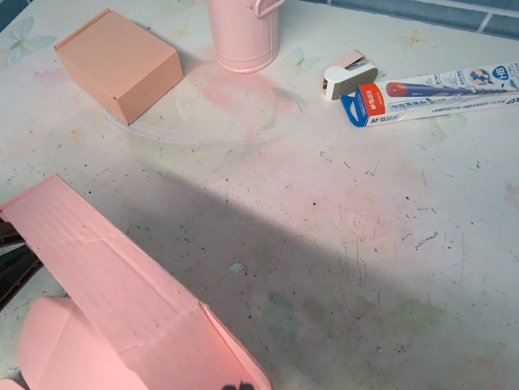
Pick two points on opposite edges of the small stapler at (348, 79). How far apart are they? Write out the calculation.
True size ≈ 4.3 cm
Opposite edges: (338, 59), (355, 91)
Size in pixels = √((355 - 338)² + (91 - 59)²) = 36 px
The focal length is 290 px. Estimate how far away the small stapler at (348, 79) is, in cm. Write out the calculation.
Depth = focal length · true size / size in pixels = 290 · 4.3 / 36 = 34.6 cm
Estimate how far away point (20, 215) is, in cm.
18.1
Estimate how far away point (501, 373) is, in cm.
24.1
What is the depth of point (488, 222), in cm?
28.9
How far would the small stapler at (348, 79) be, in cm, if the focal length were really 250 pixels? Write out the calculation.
Depth = focal length · true size / size in pixels = 250 · 4.3 / 36 = 29.9 cm
